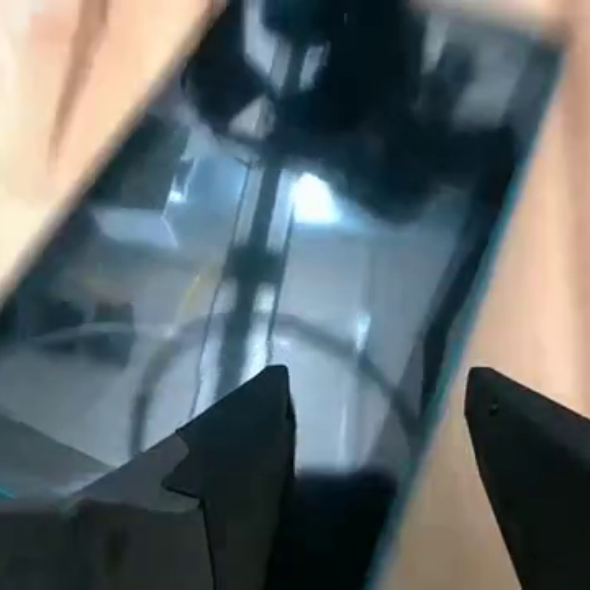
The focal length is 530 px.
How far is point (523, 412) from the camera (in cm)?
8.3
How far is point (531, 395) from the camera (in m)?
0.09
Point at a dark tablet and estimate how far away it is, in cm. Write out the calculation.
Pixel: (253, 251)
Edge pixels: (78, 204), (462, 338)
Size in pixels = √((462 − 78)² + (338 − 204)²) = 407 px
Real size ≈ 11.8 cm
Depth = focal length × real size ÷ size in pixels = 530 × 11.8 ÷ 407 = 15.4 cm
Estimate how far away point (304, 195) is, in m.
0.16
